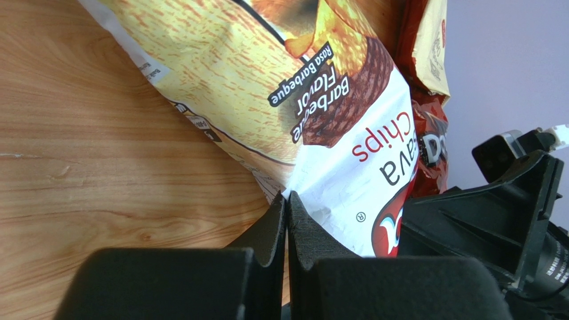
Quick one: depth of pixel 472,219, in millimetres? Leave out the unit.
190
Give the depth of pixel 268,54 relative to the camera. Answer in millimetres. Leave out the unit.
117
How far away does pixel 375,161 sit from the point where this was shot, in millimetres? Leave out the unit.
155
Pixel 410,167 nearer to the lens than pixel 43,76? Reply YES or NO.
NO
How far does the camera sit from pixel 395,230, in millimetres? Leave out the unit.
163
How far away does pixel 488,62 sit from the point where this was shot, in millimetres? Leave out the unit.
547
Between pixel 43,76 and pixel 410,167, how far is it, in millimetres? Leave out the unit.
185
